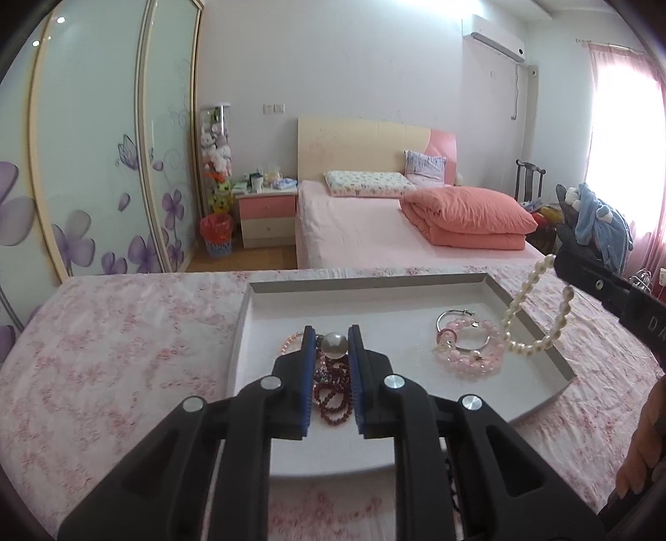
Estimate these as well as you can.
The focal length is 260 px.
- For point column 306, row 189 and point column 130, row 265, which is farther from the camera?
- point column 306, row 189
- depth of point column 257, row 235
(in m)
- 1.9m
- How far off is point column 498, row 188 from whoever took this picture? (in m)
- 2.4m
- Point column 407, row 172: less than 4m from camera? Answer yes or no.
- yes
